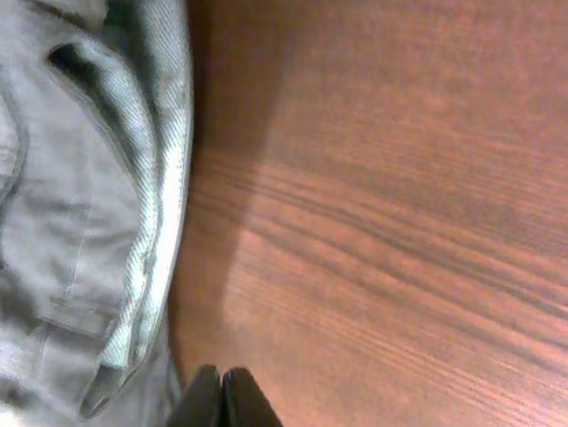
Between the shorts at [21, 185] and pixel [18, 334], how far is it?
a) 122 millimeters
b) 182 millimeters
c) 82 millimeters
c)
Between pixel [241, 221] and pixel [62, 426], how far is it?
a) 81 millimeters
b) 142 millimeters
c) 249 millimeters
b)
Between pixel [519, 175] and pixel [297, 154], how far is it?
a) 87 millimeters
b) 55 millimeters
a)
Between pixel [361, 164] and pixel [103, 203], how far is it?
a) 258 millimeters
b) 122 millimeters
b)
